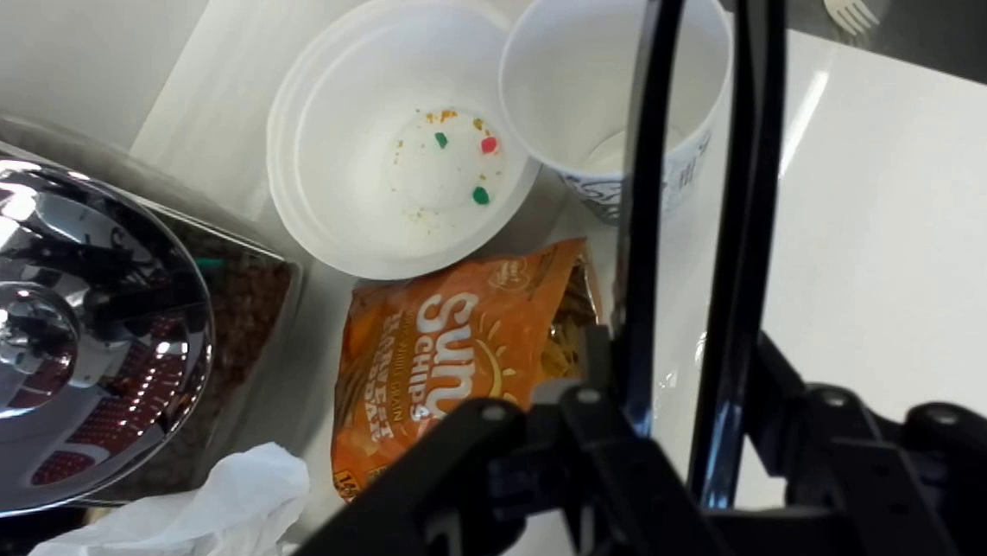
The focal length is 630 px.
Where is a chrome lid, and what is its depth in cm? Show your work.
Pixel: (104, 297)
Edge pixels: (105, 186), (105, 485)
Size in the image = 485 - 186 = 299 px
Actual size: about 11.6 cm
Depth = focal length * actual size / size in the image = 630 * 11.6 / 299 = 24.4 cm
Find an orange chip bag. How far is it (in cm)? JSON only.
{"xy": [460, 334], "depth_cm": 27.1}
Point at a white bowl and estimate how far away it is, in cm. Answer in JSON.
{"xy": [383, 206], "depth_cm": 37.7}
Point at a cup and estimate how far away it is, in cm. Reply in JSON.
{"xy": [572, 46], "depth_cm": 27.5}
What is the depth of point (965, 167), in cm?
31.1
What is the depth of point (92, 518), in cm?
28.7
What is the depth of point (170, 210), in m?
0.264
